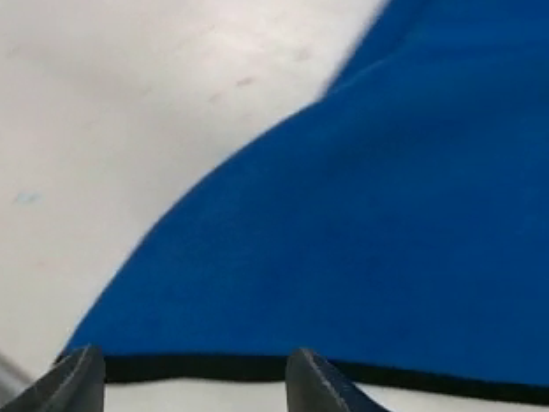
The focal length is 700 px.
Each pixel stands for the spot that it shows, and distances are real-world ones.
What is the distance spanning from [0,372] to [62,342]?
43 millimetres

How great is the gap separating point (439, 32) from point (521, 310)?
12.0cm

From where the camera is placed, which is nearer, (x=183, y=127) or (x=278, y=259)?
(x=278, y=259)

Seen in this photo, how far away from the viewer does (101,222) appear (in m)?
0.348

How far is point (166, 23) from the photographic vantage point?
34.8cm

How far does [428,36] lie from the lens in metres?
0.307

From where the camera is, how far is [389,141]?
0.299 meters

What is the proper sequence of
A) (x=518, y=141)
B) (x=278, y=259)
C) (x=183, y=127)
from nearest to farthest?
1. (x=518, y=141)
2. (x=278, y=259)
3. (x=183, y=127)

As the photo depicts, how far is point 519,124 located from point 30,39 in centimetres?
24.7

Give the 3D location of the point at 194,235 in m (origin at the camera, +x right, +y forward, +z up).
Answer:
(-0.037, 0.313, -0.013)

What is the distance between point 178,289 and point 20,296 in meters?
0.102

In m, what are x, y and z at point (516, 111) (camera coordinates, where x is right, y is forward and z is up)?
(0.094, 0.288, 0.036)

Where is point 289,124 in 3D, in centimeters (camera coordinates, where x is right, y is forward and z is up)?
(0.6, 31.4, 3.5)

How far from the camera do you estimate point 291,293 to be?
309 mm

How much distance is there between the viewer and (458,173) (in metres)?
0.292

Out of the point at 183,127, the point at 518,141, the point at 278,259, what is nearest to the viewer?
the point at 518,141

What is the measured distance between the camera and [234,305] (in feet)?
1.026

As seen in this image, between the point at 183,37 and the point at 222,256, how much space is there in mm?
111

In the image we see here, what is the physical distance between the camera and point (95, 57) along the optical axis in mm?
357

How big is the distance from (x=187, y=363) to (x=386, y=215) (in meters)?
0.116

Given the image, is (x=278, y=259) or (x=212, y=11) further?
(x=212, y=11)

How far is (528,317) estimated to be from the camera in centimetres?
28.5

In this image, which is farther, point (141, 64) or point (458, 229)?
point (141, 64)
